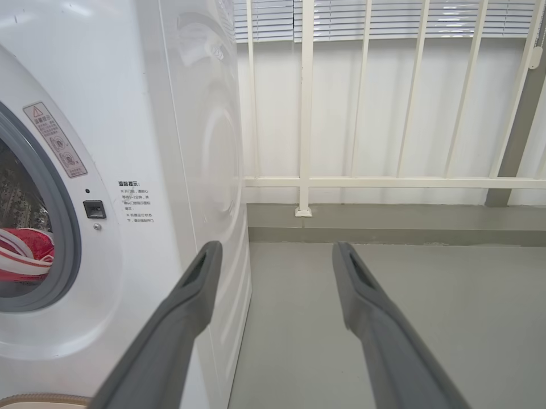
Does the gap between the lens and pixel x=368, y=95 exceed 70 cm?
yes
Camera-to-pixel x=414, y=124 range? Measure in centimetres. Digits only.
122.3
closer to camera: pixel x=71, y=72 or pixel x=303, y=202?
pixel x=71, y=72
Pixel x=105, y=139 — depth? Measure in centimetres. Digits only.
26.8
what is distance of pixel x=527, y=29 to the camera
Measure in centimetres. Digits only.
108.2
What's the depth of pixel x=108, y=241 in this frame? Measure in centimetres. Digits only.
32.9
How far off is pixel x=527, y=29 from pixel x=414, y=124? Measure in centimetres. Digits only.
51.8
